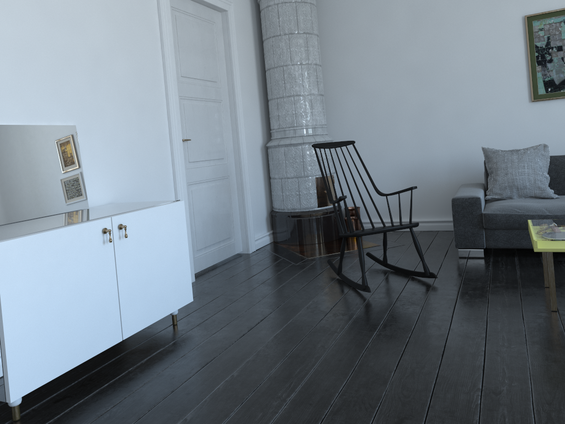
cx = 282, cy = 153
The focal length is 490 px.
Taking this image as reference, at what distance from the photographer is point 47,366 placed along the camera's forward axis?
200 centimetres

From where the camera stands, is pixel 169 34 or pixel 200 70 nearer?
pixel 169 34

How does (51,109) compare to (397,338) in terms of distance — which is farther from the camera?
(51,109)

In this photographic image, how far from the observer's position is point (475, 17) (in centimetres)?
476

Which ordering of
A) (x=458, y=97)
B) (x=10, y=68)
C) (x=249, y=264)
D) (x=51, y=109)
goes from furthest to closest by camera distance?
(x=458, y=97) → (x=249, y=264) → (x=51, y=109) → (x=10, y=68)

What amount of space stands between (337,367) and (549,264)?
4.25ft

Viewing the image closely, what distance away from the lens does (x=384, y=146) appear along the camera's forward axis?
5196mm

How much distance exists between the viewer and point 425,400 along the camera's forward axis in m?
1.83

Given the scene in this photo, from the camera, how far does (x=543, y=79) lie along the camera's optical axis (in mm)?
4549

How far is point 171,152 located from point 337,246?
1888 mm

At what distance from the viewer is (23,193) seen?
254cm

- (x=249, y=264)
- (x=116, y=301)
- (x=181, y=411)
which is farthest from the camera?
(x=249, y=264)

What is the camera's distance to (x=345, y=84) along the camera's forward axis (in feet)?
17.5

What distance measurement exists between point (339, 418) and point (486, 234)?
8.00 ft

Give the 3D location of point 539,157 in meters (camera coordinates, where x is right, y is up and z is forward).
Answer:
(2.18, -0.03, 4.12)

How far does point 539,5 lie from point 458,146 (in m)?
1.49

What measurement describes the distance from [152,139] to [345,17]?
109 inches

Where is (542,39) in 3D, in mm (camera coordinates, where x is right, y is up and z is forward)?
(2424, 1069, 4537)

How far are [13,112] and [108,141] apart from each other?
0.68 metres

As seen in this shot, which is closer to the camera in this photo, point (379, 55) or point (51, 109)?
point (51, 109)

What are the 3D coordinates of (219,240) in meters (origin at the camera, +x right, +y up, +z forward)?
(-0.56, -0.78, 4.38)

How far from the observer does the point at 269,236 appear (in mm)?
5140

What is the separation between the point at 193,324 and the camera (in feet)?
9.40
